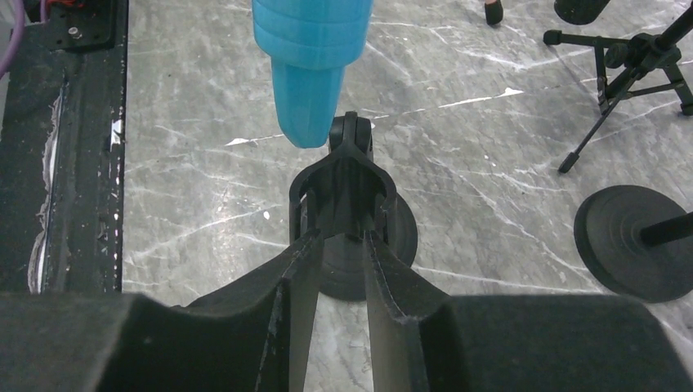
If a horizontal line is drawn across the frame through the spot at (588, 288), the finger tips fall above it.
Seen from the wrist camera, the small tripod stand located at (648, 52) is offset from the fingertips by 26.4 cm to the right.
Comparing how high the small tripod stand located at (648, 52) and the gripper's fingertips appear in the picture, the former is higher.
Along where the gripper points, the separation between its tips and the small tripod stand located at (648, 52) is 21.3 cm.
